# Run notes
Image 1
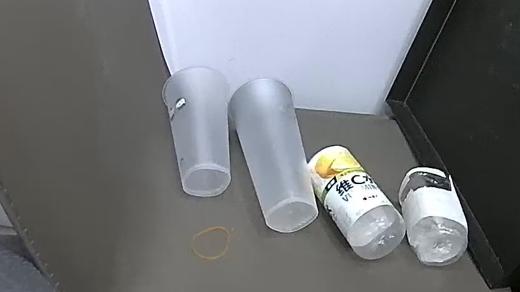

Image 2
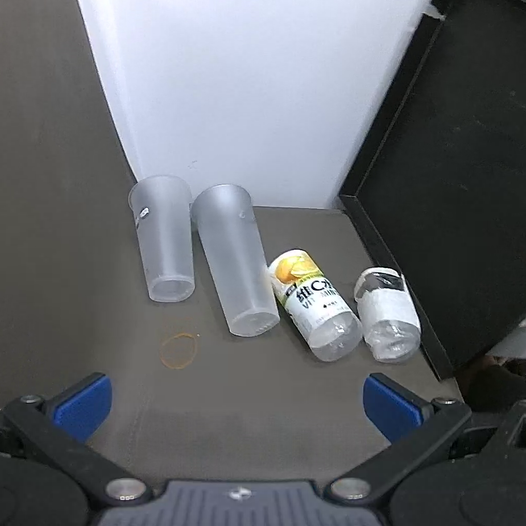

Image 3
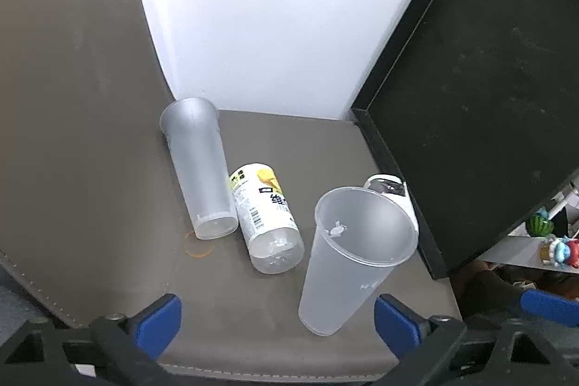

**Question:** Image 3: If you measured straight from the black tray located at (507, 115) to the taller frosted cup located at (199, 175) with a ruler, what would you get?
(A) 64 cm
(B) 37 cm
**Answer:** (B)

